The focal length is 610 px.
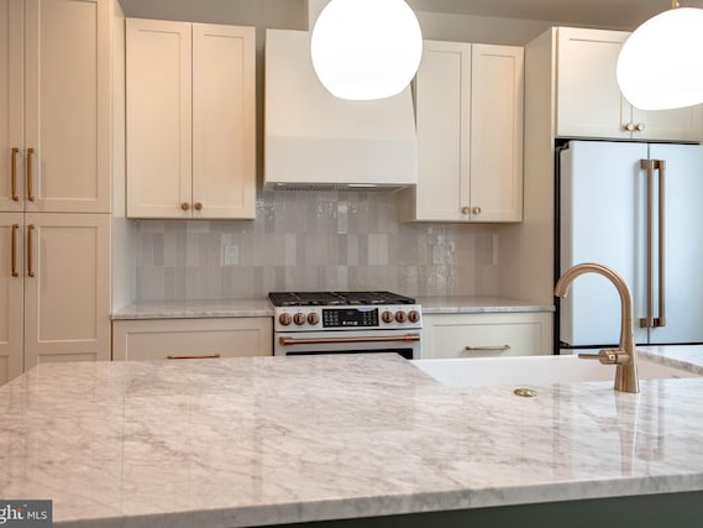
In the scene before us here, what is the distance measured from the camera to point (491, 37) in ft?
12.8

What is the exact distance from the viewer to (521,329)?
10.9 feet

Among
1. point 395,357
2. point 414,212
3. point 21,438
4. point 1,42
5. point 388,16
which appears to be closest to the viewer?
point 21,438

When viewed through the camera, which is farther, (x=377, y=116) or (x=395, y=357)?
(x=377, y=116)

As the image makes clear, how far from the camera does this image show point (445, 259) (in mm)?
3959

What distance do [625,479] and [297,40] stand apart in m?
2.95

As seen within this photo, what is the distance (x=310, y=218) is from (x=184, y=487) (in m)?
3.03

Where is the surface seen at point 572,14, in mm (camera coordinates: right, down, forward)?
(1406, -1587, 3826)

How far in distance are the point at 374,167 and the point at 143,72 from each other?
132cm

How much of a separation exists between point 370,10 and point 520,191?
2446mm

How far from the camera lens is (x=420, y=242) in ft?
12.9

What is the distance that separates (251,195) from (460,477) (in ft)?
8.75

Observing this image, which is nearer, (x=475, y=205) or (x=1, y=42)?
(x=1, y=42)

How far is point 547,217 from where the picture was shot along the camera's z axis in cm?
331

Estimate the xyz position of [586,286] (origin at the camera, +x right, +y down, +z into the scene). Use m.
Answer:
(1.22, 0.12, 3.13)

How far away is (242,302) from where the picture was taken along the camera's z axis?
3.48 meters

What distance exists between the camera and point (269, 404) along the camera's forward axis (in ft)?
4.05

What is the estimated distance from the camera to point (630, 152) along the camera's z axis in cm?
316

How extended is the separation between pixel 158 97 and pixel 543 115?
210cm

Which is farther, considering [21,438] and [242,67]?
[242,67]

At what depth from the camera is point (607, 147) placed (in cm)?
314

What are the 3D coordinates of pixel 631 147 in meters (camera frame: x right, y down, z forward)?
(1.48, -0.61, 3.16)

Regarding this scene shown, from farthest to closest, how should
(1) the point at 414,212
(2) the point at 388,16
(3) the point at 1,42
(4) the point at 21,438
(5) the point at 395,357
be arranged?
1. (1) the point at 414,212
2. (3) the point at 1,42
3. (5) the point at 395,357
4. (2) the point at 388,16
5. (4) the point at 21,438
